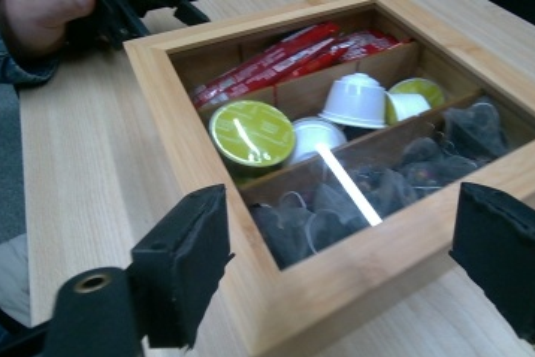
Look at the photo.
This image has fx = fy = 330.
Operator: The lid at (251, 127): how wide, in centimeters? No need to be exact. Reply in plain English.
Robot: The estimated width of the lid at (251, 127) is 5 centimeters.
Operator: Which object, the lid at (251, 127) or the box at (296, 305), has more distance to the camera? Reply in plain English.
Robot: In terms of distance to the camera, between the lid at (251, 127) and the box at (296, 305) the larger belongs to the lid.
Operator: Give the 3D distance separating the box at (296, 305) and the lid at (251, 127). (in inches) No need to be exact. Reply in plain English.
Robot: The segment joining the box at (296, 305) and the lid at (251, 127) has a length of 4 inches.
